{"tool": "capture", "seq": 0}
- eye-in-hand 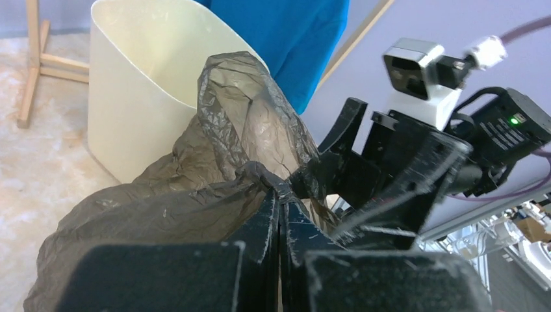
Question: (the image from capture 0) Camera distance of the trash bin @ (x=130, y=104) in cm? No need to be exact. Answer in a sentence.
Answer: The z-distance from the camera to the trash bin @ (x=130, y=104) is 35 cm.

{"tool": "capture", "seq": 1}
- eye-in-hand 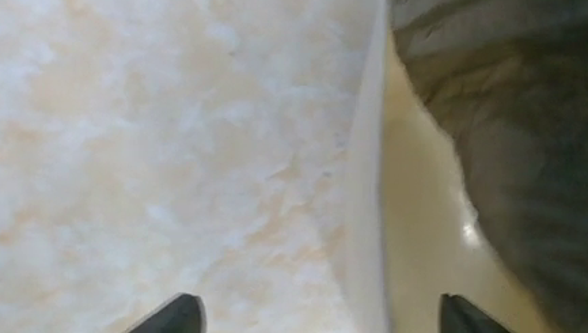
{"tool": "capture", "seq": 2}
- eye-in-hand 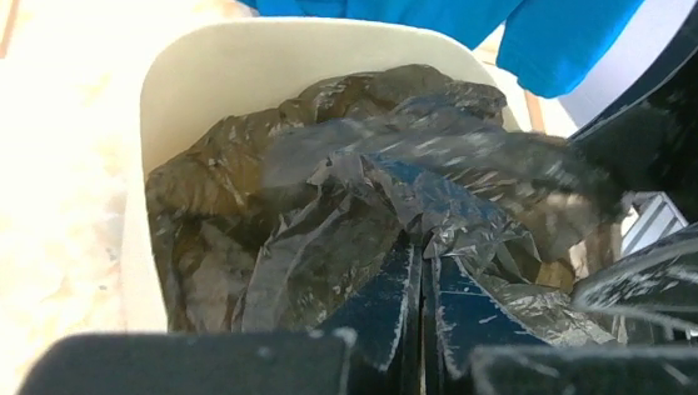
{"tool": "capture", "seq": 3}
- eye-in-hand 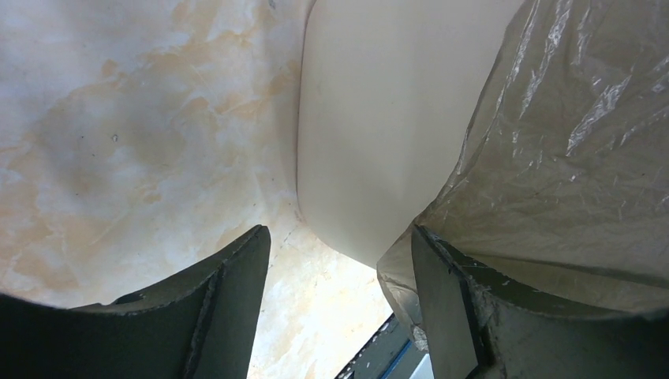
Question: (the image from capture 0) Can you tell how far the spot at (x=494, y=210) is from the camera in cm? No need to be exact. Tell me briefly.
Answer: The spot at (x=494, y=210) sits 72 cm from the camera.

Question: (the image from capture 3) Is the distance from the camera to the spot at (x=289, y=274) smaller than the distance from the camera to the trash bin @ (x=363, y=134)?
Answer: no

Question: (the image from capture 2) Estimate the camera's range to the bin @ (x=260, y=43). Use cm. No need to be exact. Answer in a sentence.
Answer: Judging by eye, the bin @ (x=260, y=43) is 27 cm from the camera.

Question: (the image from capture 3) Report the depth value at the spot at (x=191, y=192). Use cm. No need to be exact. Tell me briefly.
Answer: The scene depth at the spot at (x=191, y=192) is 16 cm.

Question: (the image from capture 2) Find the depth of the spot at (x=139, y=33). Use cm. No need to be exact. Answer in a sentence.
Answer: The spot at (x=139, y=33) has a depth from the camera of 53 cm.

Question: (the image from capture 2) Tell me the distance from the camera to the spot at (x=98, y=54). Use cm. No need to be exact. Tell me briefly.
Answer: The depth of the spot at (x=98, y=54) is 50 cm.

